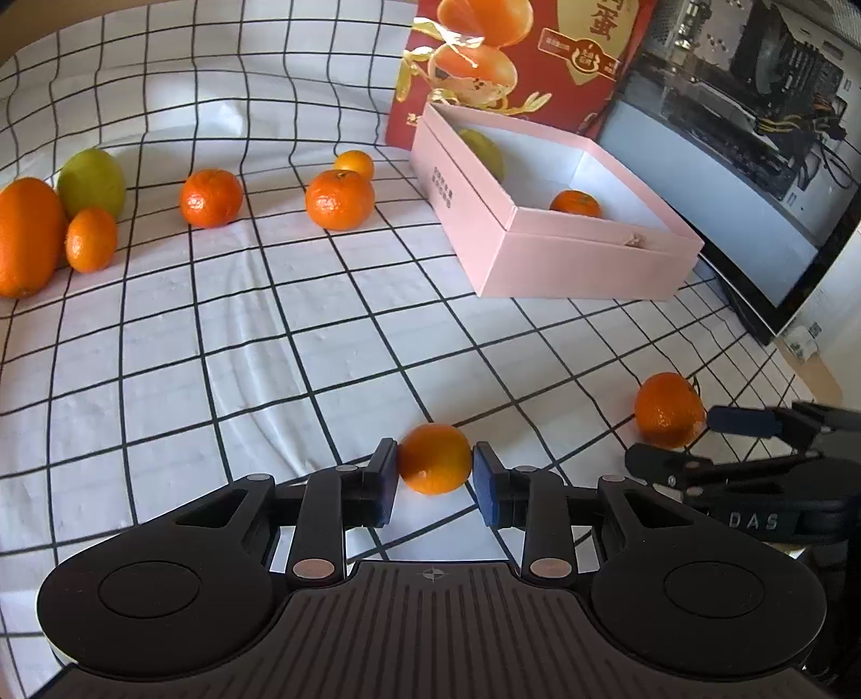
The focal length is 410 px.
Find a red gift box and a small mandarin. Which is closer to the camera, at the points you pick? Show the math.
Red gift box: at (511, 65), depth ≈ 30.7 cm
Small mandarin: at (432, 450), depth ≈ 13.4 cm
Compare the depths: 13.4 < 30.7
Closer: small mandarin
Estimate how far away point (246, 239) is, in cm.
24.1
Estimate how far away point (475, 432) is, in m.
0.189
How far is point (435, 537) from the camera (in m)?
0.152
